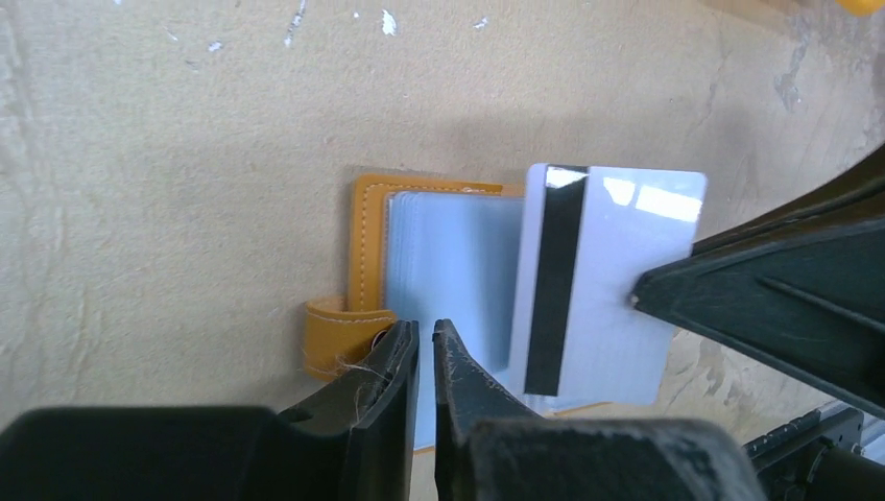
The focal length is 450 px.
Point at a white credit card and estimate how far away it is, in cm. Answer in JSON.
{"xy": [610, 216], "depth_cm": 14.3}
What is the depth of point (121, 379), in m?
0.12
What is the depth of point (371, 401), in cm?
8.0
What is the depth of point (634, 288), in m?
0.15
